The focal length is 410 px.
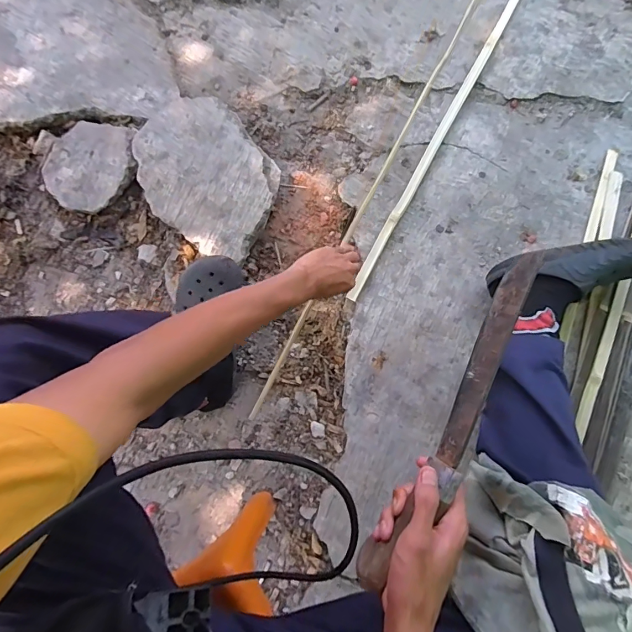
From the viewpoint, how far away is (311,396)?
836mm

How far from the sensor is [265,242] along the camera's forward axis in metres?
0.868

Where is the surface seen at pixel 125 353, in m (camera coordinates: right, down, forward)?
(-0.158, 0.029, 0.362)

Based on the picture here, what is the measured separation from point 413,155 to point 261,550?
84.6 cm

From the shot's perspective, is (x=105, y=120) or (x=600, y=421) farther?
(x=105, y=120)

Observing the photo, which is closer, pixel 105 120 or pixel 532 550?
pixel 532 550

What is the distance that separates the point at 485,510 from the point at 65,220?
94.9cm

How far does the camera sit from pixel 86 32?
3.101 ft

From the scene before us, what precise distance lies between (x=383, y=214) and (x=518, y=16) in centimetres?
56.1

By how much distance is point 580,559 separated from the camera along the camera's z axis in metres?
0.419

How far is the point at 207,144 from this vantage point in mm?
834

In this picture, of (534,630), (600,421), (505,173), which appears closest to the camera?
(534,630)

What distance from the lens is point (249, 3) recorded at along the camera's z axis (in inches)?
36.59

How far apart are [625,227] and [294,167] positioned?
0.702 meters

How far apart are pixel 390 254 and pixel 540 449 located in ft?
1.445

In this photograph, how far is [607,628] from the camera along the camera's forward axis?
0.387 metres

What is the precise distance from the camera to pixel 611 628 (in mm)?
388

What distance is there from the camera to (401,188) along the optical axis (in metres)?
0.835

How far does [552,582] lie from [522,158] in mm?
764

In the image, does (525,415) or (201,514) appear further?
(201,514)

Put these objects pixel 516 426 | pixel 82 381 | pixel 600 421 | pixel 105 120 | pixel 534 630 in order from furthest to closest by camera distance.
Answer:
pixel 105 120, pixel 600 421, pixel 516 426, pixel 534 630, pixel 82 381

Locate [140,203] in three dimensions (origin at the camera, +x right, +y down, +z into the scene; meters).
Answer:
(-0.374, -0.245, 0.898)

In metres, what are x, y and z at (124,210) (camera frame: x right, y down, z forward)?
(-0.407, -0.230, 0.898)
